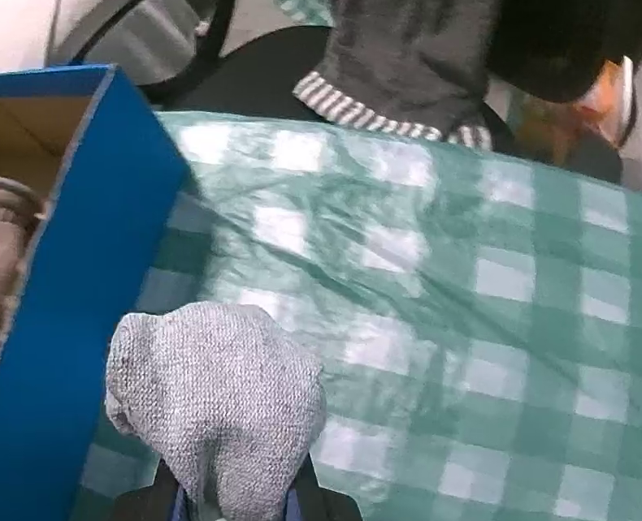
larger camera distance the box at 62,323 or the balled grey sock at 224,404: box
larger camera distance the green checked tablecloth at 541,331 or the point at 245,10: point at 245,10
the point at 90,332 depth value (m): 0.254
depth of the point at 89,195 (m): 0.232
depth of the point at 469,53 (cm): 50.3
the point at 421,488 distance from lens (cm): 24.6
